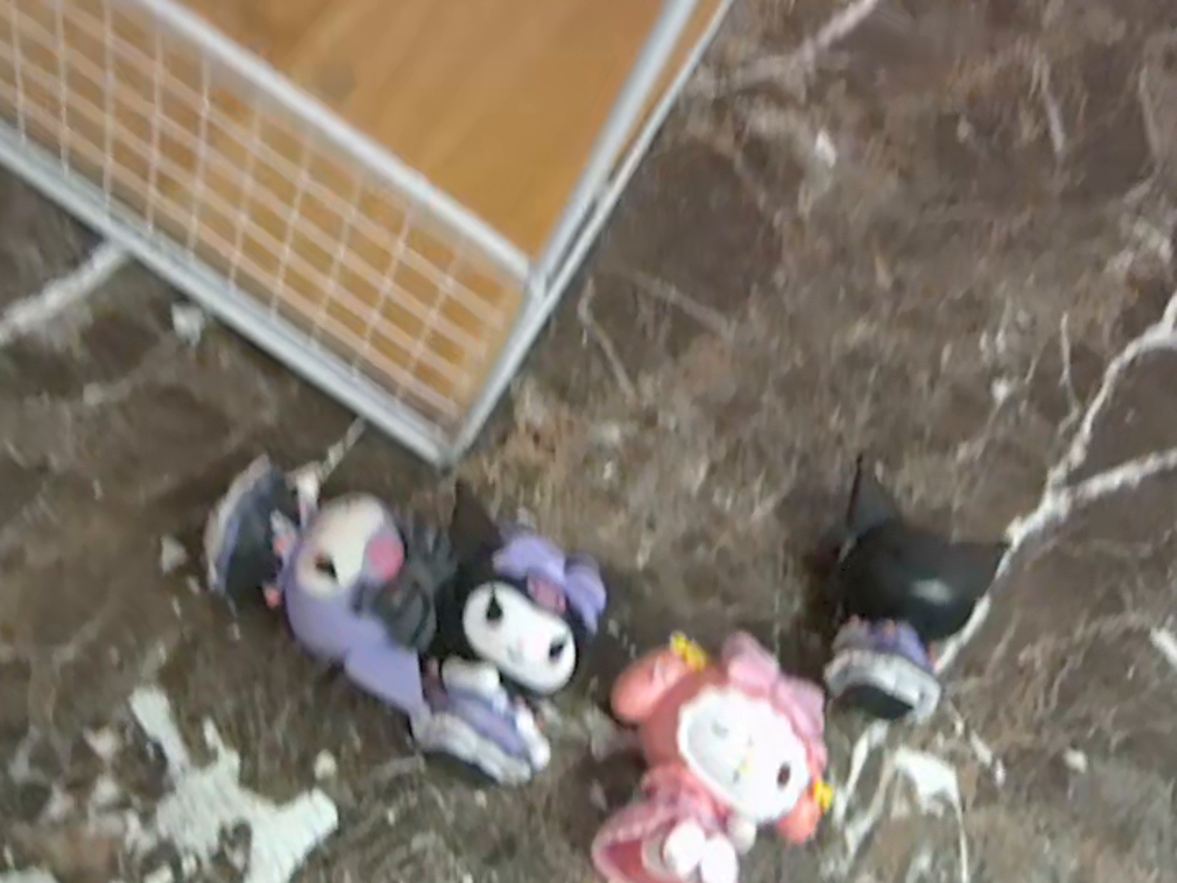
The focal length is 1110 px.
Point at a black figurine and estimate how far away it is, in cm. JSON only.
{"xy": [914, 584], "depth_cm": 30.5}
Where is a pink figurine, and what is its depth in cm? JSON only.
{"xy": [727, 721], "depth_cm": 26.1}
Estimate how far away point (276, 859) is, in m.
0.259
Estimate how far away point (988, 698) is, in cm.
33.6
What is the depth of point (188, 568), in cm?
27.6
